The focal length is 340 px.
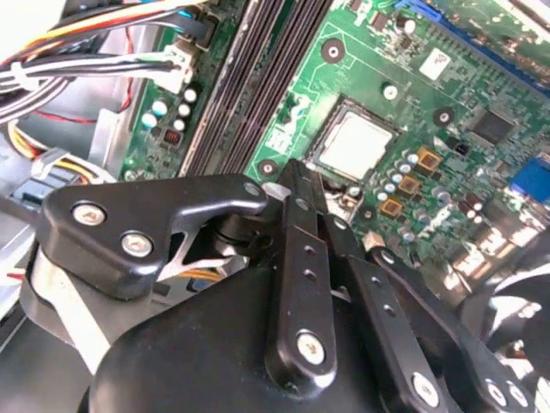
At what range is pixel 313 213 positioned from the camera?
121mm

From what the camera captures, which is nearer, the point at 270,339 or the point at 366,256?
the point at 270,339

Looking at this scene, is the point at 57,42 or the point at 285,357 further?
the point at 57,42

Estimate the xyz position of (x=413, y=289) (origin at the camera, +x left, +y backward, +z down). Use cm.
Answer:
(-4.6, -11.1, 2.8)

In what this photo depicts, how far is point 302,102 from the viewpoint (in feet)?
0.618

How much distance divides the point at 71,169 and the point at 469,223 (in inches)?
9.95

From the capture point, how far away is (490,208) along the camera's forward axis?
8.69 inches

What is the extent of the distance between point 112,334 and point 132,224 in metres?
0.024

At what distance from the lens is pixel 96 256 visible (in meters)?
0.067

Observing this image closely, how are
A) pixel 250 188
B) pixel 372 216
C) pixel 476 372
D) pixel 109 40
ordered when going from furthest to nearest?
1. pixel 372 216
2. pixel 109 40
3. pixel 250 188
4. pixel 476 372

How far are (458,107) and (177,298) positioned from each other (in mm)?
247

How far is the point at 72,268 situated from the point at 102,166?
16.1 centimetres

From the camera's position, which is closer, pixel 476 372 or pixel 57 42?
pixel 476 372

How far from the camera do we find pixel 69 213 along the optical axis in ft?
0.232

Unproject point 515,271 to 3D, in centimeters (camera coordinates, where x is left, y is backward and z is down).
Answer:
(-13.4, -18.6, 3.7)

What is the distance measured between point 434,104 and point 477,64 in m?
0.028

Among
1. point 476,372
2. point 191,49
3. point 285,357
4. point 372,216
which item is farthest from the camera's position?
point 372,216

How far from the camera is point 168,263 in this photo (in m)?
0.097

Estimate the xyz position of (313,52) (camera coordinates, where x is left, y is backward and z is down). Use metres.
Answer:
(-0.020, -0.175, -0.078)

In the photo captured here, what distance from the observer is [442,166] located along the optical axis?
0.211 metres

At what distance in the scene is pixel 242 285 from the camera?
8.0 centimetres

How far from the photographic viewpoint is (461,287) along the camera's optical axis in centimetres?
23.9

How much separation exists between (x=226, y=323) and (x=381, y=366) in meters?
0.035
